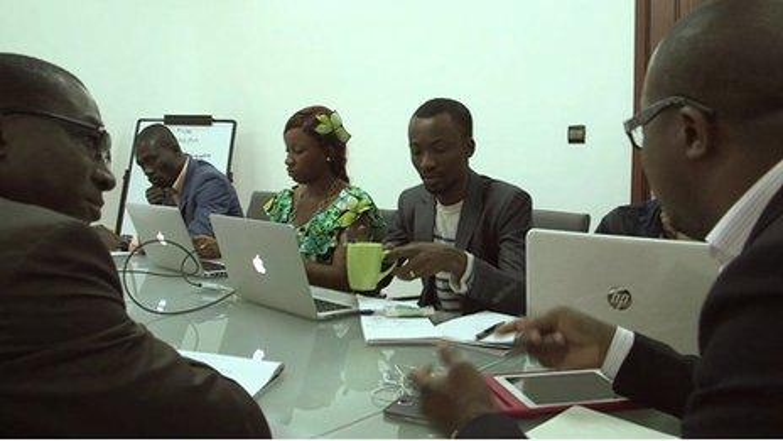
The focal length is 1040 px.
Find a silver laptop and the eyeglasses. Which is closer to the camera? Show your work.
Silver laptop: at (623, 281), depth ≈ 180.5 cm
Eyeglasses: at (653, 112), depth ≈ 151.3 cm
Depths: 151.3 < 180.5
Closer to the camera: eyeglasses
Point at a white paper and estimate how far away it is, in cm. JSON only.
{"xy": [426, 326], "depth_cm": 211.1}
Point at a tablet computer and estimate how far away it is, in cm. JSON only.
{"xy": [554, 391], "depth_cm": 167.4}
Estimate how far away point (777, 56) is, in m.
1.404
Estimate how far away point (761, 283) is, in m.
1.268
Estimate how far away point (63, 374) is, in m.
1.357
